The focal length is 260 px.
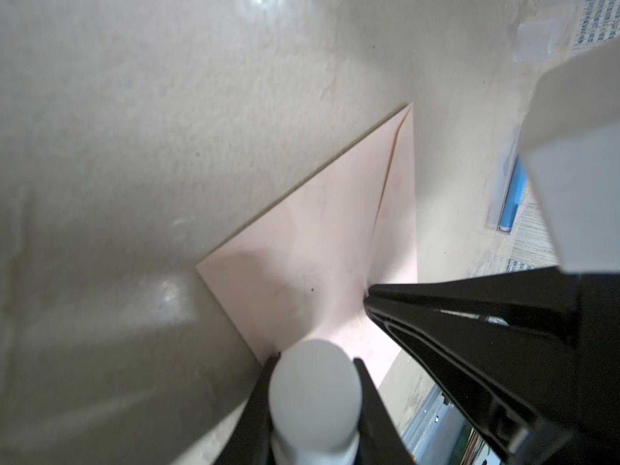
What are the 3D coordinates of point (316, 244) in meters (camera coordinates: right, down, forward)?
(0.002, 0.004, 0.099)

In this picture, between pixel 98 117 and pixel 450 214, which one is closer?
pixel 98 117

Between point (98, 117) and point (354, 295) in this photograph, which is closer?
point (98, 117)

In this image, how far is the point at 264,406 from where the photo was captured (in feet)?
0.24

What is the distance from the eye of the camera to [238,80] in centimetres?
6.3

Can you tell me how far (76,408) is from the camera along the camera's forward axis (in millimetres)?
60

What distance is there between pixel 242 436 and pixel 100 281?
47 millimetres

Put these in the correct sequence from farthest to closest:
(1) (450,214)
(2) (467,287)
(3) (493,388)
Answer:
(1) (450,214) → (2) (467,287) → (3) (493,388)

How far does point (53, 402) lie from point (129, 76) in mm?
64

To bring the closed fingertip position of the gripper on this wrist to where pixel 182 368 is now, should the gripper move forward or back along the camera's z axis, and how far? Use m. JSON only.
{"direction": "back", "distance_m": 0.020}

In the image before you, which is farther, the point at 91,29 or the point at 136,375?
the point at 136,375

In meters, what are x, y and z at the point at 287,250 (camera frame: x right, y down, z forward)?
(-0.008, 0.006, 0.089)

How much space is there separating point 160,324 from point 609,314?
13.4cm

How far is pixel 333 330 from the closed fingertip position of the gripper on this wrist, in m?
0.03

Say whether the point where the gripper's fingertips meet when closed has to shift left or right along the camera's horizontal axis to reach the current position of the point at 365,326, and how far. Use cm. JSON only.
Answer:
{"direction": "right", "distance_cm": 2.9}

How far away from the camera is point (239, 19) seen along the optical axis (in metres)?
0.06

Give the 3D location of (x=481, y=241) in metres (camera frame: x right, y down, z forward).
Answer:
(0.205, 0.010, 0.306)

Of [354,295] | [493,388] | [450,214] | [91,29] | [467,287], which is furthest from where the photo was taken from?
[450,214]

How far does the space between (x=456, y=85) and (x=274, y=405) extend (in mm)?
174

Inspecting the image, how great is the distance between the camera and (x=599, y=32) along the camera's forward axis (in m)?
0.46

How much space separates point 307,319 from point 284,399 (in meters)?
0.04

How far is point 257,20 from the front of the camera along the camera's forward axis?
2.47 inches

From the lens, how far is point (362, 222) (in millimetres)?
116

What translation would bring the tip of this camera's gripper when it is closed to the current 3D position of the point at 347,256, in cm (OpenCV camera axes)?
(1.5, -3.8, 2.0)

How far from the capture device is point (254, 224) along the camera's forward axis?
0.08m

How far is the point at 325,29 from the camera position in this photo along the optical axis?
7.6cm

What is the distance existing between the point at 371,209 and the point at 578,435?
90mm
